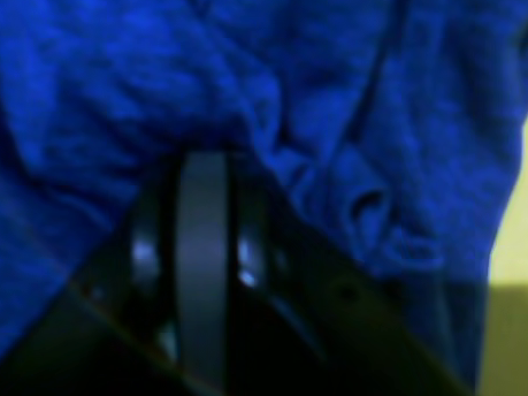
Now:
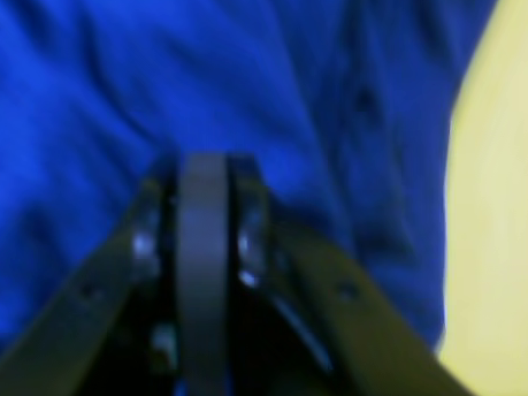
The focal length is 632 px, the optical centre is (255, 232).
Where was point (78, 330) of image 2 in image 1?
on the gripper
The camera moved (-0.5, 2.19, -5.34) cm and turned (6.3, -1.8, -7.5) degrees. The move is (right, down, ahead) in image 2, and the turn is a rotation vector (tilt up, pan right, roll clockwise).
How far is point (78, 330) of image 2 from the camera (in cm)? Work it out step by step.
Match in image 1: it moves with the camera, so can't triangulate
Depth by eye ≈ 8.2 cm
